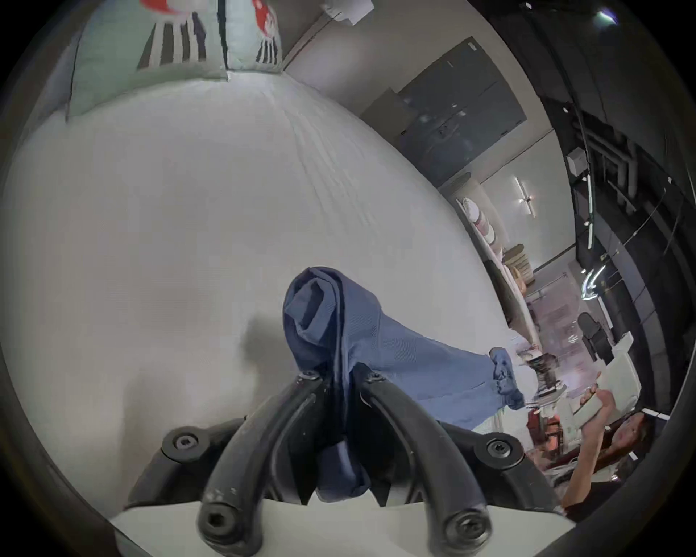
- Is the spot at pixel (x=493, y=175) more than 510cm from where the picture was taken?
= No.
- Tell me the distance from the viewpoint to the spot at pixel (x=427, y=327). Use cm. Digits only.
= 30.5
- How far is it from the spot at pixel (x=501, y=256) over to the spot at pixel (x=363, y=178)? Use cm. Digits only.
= 379.5
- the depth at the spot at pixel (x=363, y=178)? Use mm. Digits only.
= 442
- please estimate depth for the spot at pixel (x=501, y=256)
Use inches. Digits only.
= 120.9
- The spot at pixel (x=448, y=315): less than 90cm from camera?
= Yes.
